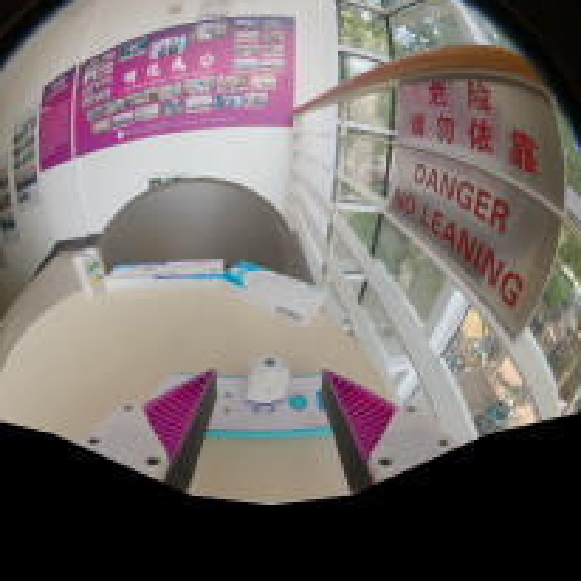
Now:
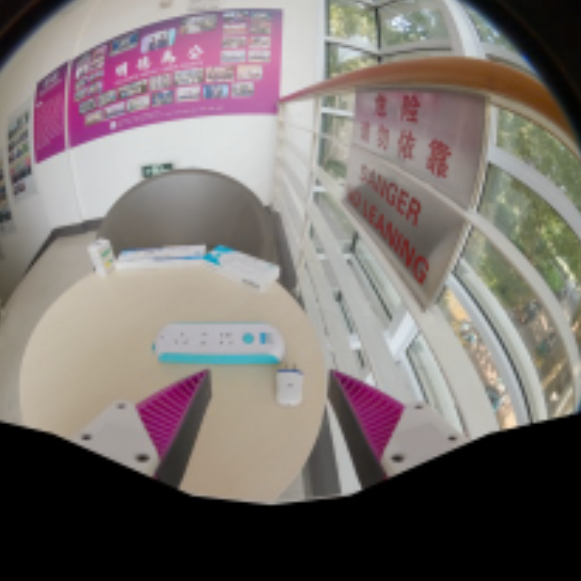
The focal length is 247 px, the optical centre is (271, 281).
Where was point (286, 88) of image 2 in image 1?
[301, 99]
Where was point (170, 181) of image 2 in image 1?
[178, 191]
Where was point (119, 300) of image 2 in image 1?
[107, 329]
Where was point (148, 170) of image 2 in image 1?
[156, 183]
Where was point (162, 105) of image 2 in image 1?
[171, 115]
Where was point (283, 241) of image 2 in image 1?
[301, 260]
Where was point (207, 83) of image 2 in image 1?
[218, 92]
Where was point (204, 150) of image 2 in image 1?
[215, 164]
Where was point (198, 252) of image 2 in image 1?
[214, 269]
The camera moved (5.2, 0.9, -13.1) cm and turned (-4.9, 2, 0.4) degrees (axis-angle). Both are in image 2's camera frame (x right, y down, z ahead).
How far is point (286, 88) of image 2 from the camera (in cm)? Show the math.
Same point in image 1: (301, 99)
Lens distortion: too large to triangulate
Depth by eye: about 161.6 cm
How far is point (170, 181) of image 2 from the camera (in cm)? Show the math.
Same point in image 1: (178, 191)
Lens distortion: too large to triangulate
Depth by eye: about 102.6 cm
